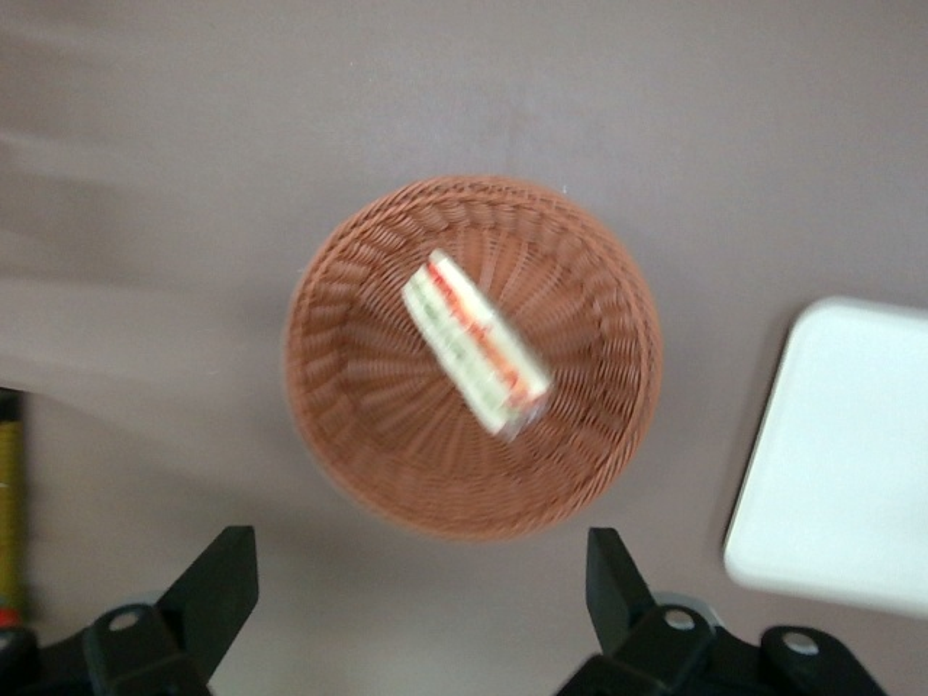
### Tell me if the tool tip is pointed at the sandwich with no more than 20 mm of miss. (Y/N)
N.

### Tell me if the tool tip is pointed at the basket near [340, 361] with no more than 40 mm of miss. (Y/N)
N.

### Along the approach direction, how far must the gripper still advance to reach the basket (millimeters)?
318 mm.

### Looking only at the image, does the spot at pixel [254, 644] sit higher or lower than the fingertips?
Lower.

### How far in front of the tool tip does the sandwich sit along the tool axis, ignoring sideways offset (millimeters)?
231 mm.

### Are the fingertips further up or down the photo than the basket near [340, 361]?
Down.

